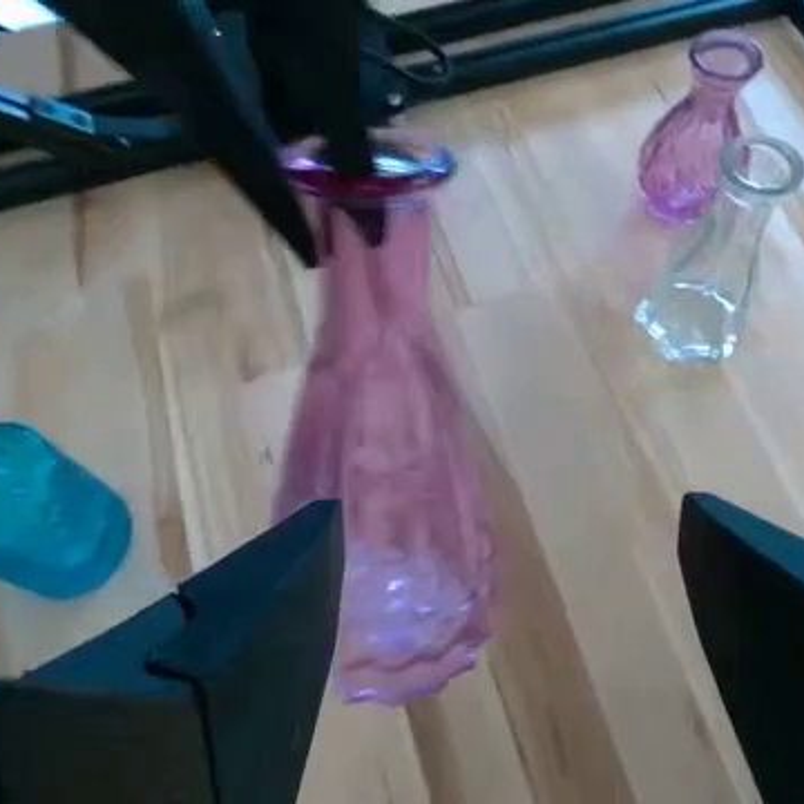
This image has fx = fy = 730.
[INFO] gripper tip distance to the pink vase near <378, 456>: 6.4 centimetres.
